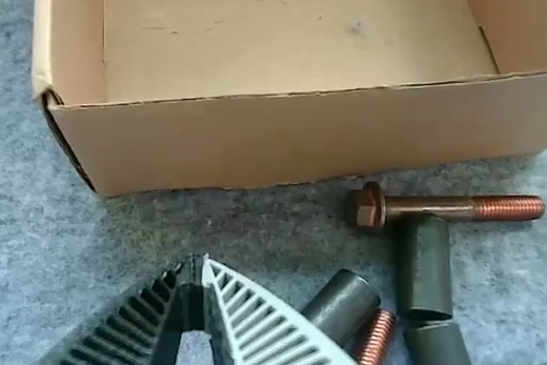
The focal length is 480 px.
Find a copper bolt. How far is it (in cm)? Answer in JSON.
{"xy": [373, 208], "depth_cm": 16.6}
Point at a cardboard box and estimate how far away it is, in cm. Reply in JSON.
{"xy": [196, 65], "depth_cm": 20.1}
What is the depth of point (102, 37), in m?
0.198
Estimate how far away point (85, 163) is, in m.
0.145
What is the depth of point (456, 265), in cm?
17.4
